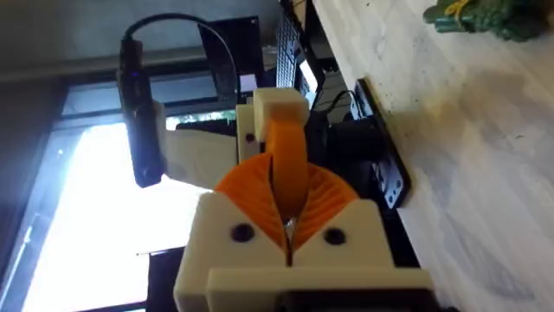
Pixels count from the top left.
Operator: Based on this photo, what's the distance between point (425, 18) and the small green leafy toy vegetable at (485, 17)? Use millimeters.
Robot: 75 mm
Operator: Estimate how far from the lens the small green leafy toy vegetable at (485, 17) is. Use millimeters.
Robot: 202 mm
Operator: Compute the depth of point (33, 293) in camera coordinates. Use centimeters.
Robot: 217.6 cm
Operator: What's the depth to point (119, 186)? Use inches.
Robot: 109.7 in
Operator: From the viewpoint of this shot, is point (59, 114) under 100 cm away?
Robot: No
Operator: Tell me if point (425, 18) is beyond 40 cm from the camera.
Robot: No
